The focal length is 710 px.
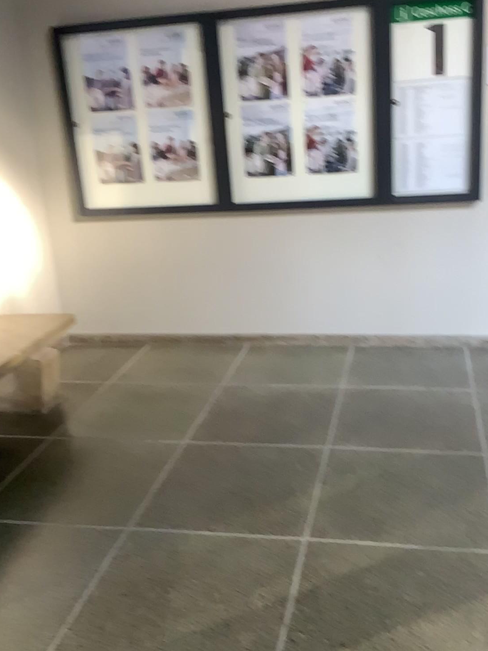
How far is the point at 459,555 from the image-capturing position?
2.41 m

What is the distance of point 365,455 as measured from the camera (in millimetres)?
3115

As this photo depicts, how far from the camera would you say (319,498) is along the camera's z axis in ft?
9.23

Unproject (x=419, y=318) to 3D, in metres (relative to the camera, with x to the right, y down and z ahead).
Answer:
(1.07, -0.04, 4.35)

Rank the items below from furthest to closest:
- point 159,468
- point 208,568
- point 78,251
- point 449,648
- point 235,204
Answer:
1. point 78,251
2. point 235,204
3. point 159,468
4. point 208,568
5. point 449,648

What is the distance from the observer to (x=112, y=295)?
4775 millimetres

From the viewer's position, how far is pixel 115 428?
3.55 metres

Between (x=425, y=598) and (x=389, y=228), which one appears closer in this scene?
(x=425, y=598)

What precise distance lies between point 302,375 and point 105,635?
207 centimetres

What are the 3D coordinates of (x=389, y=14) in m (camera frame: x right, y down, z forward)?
(0.78, -1.68, 3.81)

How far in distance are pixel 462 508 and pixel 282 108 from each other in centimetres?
251

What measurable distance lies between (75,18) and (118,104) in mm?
545

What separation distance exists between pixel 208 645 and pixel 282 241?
8.97 feet

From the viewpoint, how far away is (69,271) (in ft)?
15.7

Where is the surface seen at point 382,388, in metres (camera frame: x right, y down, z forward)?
(0.74, 0.33, 3.77)

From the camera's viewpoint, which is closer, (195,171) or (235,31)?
(235,31)

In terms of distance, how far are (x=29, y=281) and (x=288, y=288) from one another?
1.65 meters

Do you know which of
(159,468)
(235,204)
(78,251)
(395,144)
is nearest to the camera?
(159,468)

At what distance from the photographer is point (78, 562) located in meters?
2.55

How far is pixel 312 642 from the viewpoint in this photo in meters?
2.09

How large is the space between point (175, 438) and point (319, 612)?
4.46ft

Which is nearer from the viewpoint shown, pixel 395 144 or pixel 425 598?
pixel 425 598

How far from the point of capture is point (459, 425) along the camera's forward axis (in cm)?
332
